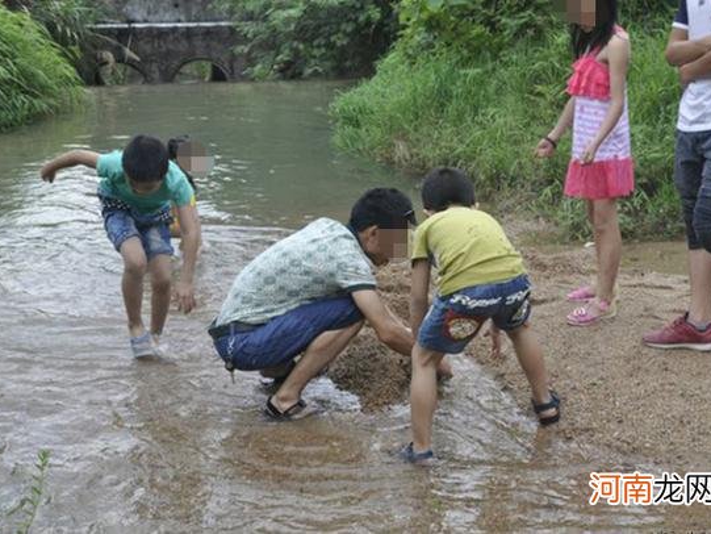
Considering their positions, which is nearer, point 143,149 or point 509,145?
point 143,149

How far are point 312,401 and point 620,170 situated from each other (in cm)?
194

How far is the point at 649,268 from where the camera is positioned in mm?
6346

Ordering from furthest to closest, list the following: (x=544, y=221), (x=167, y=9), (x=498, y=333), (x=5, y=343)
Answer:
1. (x=167, y=9)
2. (x=544, y=221)
3. (x=5, y=343)
4. (x=498, y=333)

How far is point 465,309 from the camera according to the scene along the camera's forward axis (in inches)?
147

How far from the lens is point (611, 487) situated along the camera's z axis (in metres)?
3.64

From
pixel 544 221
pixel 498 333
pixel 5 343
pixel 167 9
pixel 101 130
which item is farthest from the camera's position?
pixel 167 9

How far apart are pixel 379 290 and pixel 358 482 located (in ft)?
7.90

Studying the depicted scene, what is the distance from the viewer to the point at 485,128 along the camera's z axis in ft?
30.5

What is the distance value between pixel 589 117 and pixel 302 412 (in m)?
2.11

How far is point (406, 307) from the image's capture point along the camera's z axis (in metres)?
5.70

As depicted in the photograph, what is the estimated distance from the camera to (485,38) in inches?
421

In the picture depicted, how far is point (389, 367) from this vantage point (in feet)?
15.8

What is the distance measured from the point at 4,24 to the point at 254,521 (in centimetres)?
1279

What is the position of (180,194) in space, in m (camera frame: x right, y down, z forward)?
(-0.87, -0.36, 4.90)

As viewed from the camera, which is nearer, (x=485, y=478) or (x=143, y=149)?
(x=485, y=478)

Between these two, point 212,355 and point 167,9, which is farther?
point 167,9

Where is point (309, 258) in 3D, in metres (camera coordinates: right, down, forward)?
(-0.20, -0.04, 4.23)

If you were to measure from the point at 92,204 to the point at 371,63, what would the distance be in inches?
607

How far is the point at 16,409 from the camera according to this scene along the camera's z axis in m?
4.40

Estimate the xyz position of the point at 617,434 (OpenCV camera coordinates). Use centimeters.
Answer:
(107, 68, 404)

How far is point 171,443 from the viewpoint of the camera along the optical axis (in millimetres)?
4092

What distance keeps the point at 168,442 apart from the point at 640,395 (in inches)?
80.7
